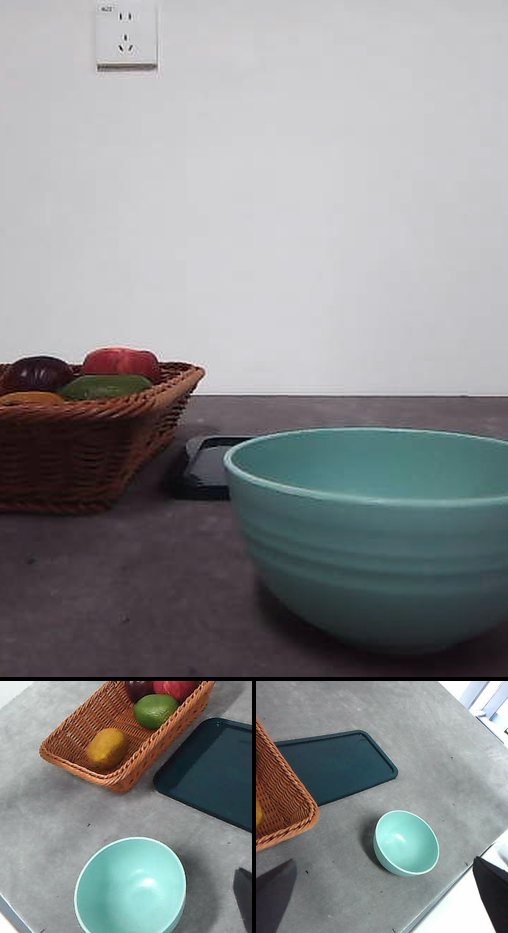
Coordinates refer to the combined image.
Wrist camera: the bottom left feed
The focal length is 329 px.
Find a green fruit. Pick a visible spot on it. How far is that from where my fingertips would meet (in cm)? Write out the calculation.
Where the fingertips would meet: pixel (114, 879), depth ≈ 12.3 cm
Green fruit: pixel (155, 710), depth ≈ 51.2 cm
Ahead = object depth − fingertip depth = 51.2 − 12.3 = 38.9 cm
Right of the fingertips ≈ 6.6 cm
Down from the fingertips ≈ -16.8 cm
Distance = √(ahead² + right² + down²) = √(38.9² + 6.6² + (-16.8)²) = 42.9 cm
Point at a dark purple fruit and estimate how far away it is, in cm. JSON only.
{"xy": [138, 682], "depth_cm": 55.7}
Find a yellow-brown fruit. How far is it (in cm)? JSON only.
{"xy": [106, 748], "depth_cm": 50.4}
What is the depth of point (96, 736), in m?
0.520
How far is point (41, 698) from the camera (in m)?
0.794
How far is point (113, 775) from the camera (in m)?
0.439
